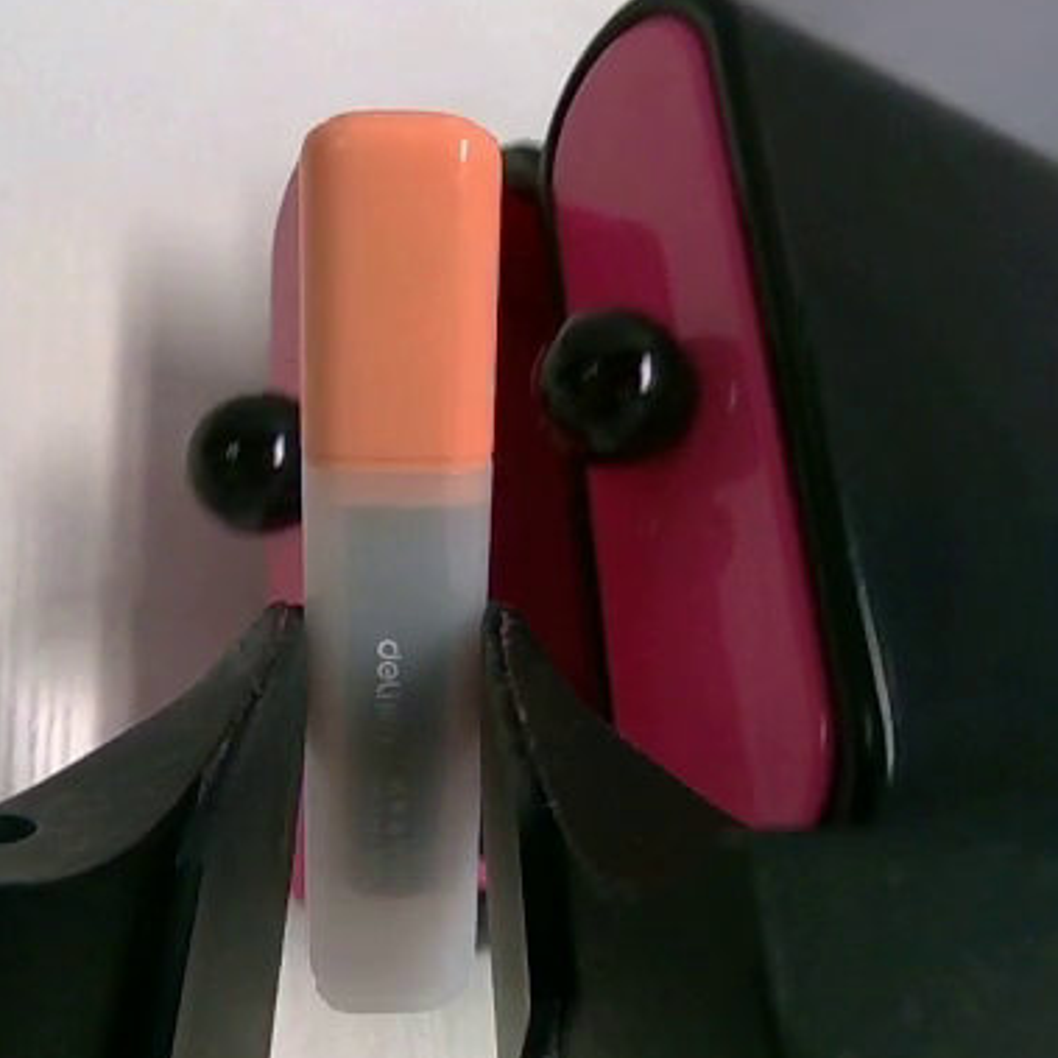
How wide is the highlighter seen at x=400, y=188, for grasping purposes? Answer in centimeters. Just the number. 2.2
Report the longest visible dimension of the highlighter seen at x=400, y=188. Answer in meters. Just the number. 0.115
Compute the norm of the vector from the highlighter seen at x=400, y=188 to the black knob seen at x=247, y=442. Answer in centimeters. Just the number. 10.4
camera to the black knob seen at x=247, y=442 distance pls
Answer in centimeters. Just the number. 22.1
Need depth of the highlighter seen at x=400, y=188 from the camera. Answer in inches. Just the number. 4.9
